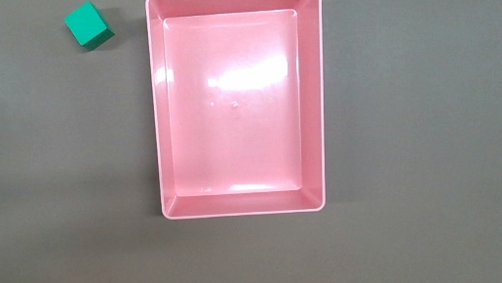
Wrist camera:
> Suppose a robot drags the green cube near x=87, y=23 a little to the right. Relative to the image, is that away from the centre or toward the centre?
Toward the centre.
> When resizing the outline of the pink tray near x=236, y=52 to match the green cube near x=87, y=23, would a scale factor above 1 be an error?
Yes.
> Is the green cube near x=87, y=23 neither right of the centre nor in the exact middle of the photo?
Yes.
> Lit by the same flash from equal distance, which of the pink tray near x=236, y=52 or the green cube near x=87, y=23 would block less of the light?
The green cube.
